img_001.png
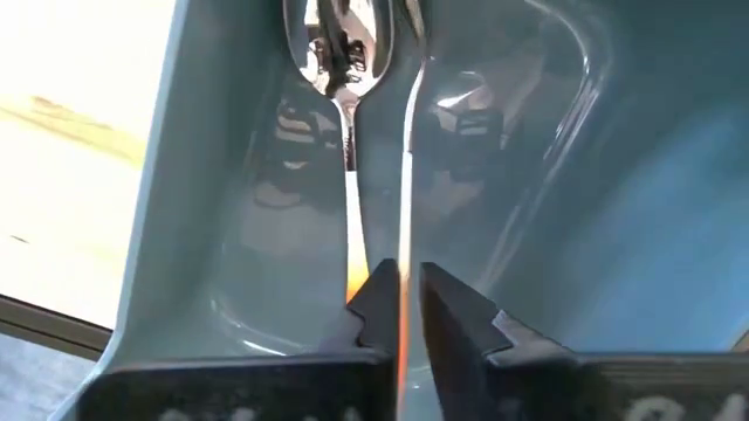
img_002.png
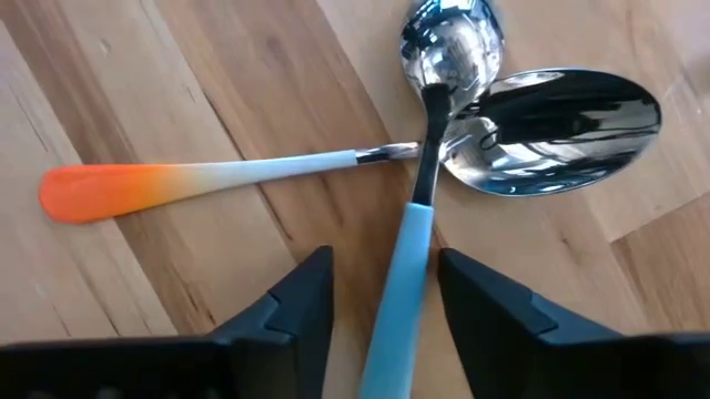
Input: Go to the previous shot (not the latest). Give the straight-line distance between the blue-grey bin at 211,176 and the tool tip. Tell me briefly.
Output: My estimate: 7.8 cm.
